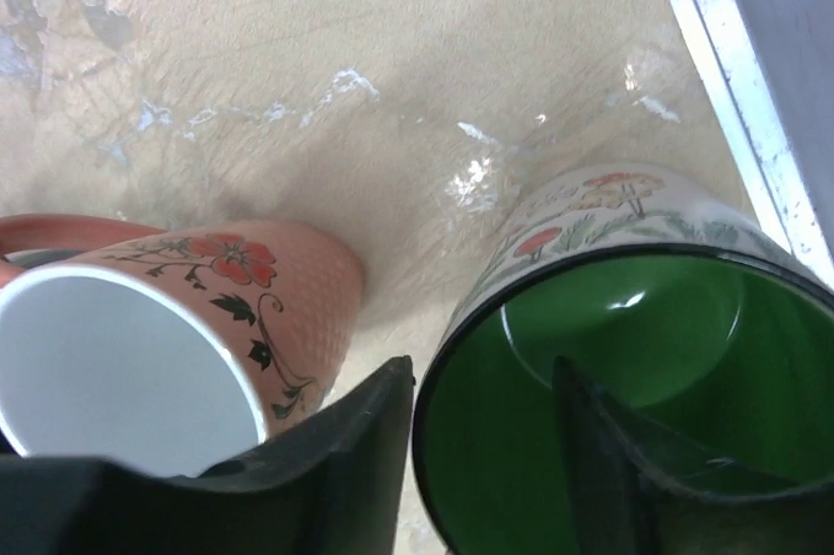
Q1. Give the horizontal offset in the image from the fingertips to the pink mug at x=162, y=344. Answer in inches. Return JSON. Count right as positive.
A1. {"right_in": -4.4}

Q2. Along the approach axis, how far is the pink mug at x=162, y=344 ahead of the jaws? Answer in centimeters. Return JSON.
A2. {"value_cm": 3.5}

